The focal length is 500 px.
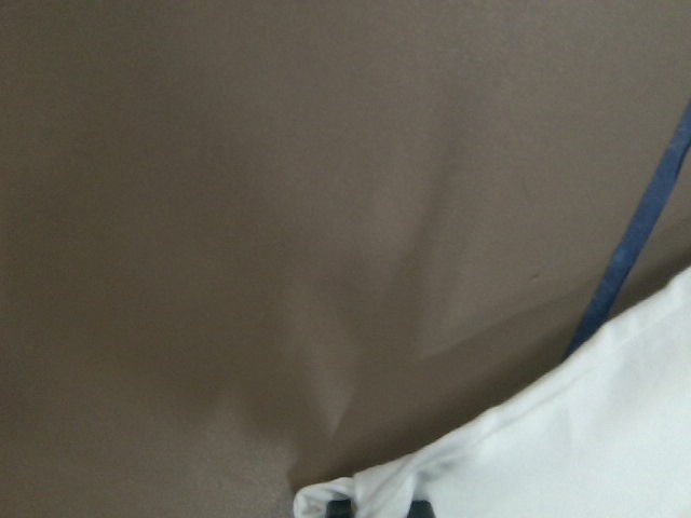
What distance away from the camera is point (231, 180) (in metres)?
0.138

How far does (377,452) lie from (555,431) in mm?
58

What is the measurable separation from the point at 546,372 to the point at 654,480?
0.055 metres

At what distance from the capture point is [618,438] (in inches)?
6.56

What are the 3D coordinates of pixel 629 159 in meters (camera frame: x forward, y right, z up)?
(0.163, 0.092, 0.033)

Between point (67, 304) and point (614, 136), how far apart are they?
171 millimetres

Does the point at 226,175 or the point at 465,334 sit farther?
the point at 465,334

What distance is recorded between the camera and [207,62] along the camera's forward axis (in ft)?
0.436

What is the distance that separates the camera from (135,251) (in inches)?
5.33

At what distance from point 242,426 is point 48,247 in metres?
0.072

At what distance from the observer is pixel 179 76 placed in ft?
0.432

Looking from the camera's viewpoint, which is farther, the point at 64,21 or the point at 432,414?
the point at 432,414

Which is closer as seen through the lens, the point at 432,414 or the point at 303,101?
the point at 303,101

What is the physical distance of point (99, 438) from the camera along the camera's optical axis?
140mm

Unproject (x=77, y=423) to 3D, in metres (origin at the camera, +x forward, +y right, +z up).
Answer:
(0.138, -0.074, -0.045)

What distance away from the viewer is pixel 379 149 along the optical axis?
0.144m

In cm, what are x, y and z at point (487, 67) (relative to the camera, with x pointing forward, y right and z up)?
(14.8, 4.2, 5.7)

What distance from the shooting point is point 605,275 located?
0.168 meters

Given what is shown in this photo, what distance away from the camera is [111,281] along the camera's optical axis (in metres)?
0.135

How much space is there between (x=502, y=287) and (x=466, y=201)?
30 mm

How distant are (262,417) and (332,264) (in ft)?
0.162
